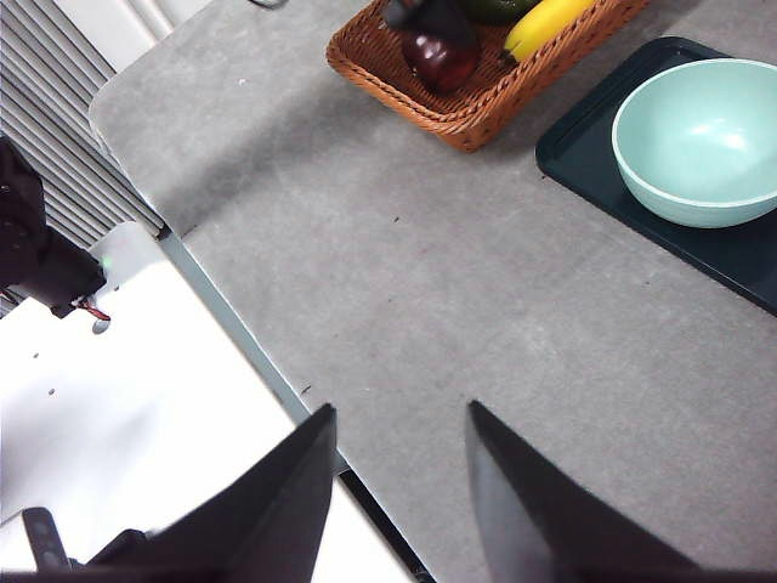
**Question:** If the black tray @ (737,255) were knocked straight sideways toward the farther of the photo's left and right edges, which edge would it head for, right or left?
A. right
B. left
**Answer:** B. left

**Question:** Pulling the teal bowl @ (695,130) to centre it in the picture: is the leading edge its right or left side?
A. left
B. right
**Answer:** A. left

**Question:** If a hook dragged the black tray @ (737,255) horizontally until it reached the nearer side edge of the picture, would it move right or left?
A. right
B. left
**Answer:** A. right

